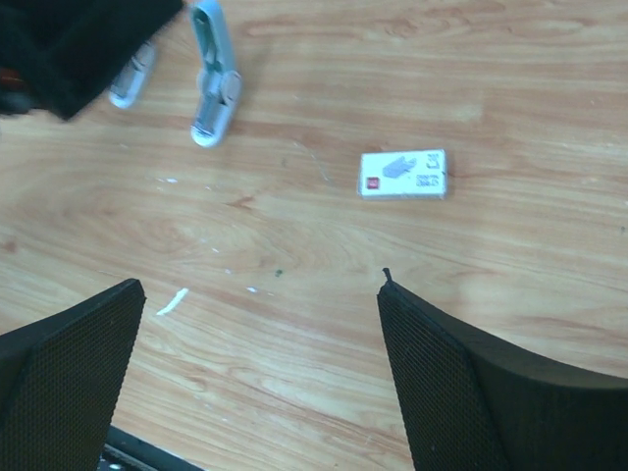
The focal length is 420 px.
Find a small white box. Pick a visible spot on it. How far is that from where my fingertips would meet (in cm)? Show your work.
Where the fingertips would meet: pixel (259, 288), depth ≈ 14.9 cm
Small white box: pixel (402, 176), depth ≈ 28.4 cm
Forward = object depth − fingertip depth = 28.4 − 14.9 = 13.5 cm
Right of the fingertips ≈ 9.1 cm
Down from the fingertips ≈ -5.8 cm
Total distance = √(forward² + right² + down²) = √(13.5² + 9.1² + (-5.8)²) = 17.3 cm
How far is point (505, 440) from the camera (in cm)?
6.7
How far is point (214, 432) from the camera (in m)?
0.313
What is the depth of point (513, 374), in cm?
6.8
